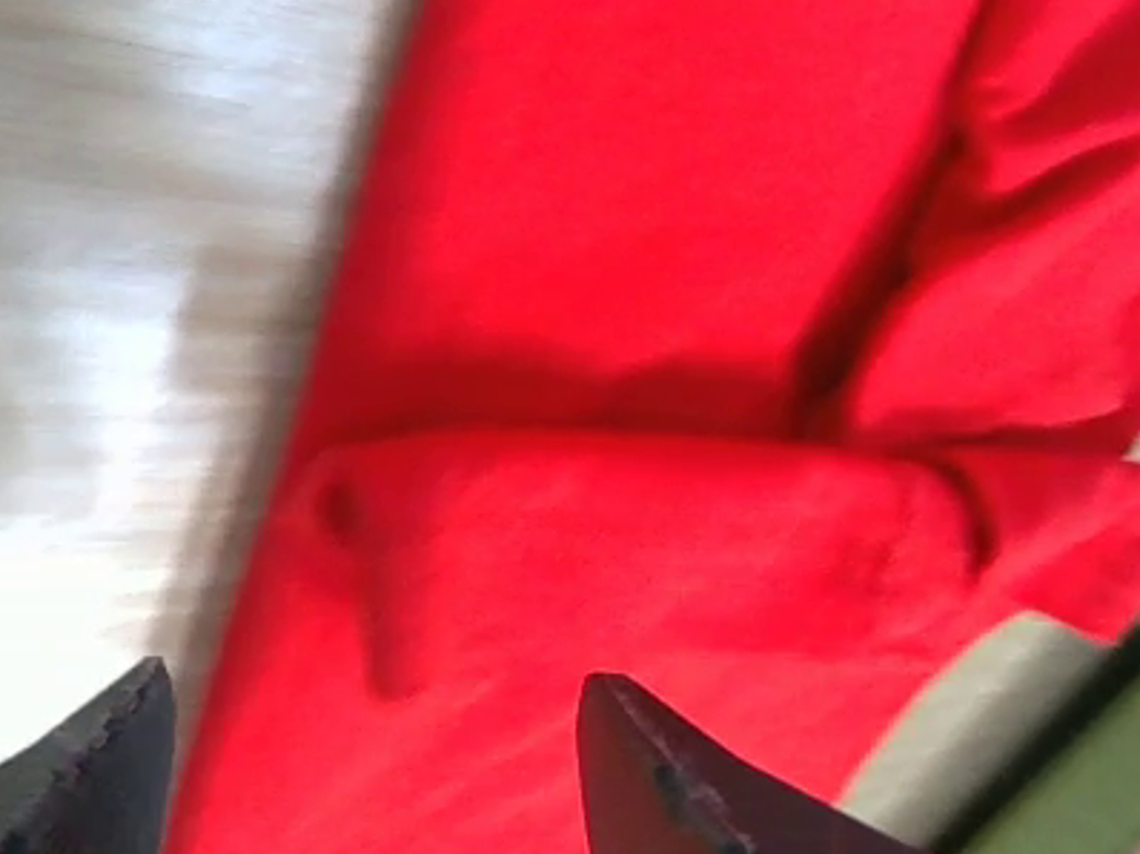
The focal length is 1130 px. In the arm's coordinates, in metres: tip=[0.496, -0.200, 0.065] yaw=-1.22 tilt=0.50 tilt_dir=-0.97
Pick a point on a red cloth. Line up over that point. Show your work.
Red cloth: at (817, 196)
Spot straight below the gripper: (268, 514)
Offset right in the image ≈ 0.097 m
Offset up in the image ≈ 0.033 m
Image right, in the arm's axes = (cos(yaw), sin(yaw)) = (cos(-1.22), sin(-1.22)) = (0.344, -0.939)
Image up, in the arm's axes = (-sin(yaw), cos(yaw)) = (0.939, 0.344)
Move = offset right × image right + offset up × image up = 0.097 × (0.344, -0.939) + 0.033 × (0.939, 0.344) = (0.064, -0.080) m
Goal = tip + move = (0.496, -0.200) + (0.064, -0.080) = (0.560, -0.280) m
Distance to move = √(0.064² + (-0.080)²) = 0.102 m
Already lined up (within 0.02 m)? 0.102 ≥ 0.02, so no
